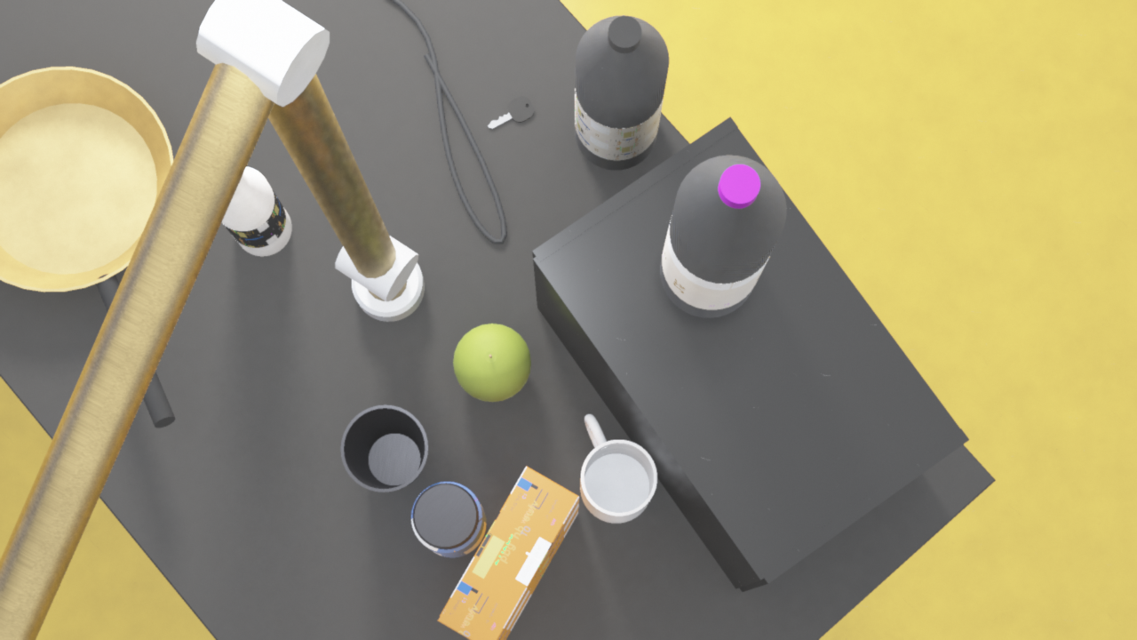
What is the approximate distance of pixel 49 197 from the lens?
189.9 centimetres

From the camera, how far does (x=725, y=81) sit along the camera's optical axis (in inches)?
100.48

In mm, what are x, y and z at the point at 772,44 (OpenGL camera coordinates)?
(290, 391, -2562)

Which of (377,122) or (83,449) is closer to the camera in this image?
(83,449)

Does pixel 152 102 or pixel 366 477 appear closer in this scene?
pixel 366 477

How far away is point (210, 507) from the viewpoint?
1.845m

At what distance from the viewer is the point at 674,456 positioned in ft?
5.294

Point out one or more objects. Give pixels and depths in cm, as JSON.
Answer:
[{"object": "box", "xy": [511, 558], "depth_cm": 163.0}]

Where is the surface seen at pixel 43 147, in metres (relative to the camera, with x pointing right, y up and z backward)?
(-0.556, 0.183, -1.909)

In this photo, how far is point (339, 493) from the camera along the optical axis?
6.062 feet

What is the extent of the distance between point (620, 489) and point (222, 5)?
2.878 feet

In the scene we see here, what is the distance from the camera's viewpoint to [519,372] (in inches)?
71.22

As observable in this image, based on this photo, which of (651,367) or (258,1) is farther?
(651,367)

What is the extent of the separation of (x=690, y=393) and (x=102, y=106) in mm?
732

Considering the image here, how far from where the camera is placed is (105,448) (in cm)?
116.5

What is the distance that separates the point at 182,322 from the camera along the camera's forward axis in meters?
1.880

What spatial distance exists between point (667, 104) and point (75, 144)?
36.44 inches

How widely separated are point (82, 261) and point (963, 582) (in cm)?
124.3
